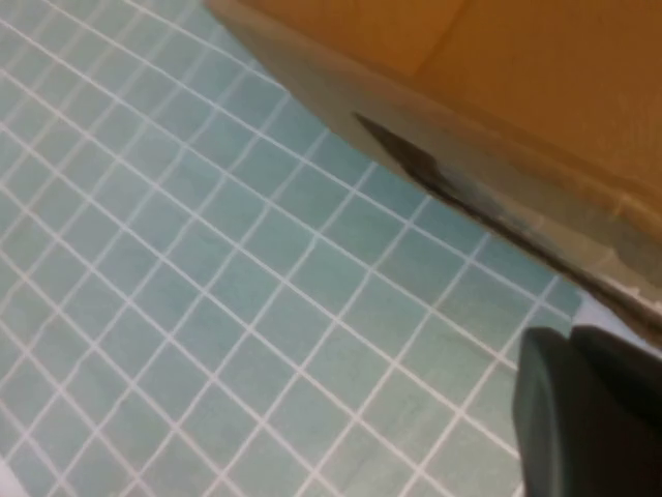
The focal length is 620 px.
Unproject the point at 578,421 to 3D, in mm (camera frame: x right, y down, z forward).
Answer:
(26, 17, 63)

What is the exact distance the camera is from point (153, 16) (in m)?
0.57

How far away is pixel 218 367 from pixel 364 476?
0.12 meters

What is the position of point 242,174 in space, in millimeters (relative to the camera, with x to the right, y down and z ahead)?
(-61, -62, 477)

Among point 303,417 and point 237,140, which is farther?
point 237,140

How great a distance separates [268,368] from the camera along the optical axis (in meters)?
0.41

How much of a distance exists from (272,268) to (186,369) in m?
0.09

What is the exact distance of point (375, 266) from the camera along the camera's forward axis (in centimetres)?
41.4

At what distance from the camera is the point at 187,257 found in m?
0.47

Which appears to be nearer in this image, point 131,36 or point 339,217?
point 339,217

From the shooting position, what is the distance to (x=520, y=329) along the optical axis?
37.0 cm

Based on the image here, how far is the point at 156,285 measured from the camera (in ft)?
1.53

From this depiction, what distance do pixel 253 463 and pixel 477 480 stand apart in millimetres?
137

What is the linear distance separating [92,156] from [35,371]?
0.18m

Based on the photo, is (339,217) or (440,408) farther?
(339,217)

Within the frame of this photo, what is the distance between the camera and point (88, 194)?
20.46 inches

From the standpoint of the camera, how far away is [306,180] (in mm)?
456
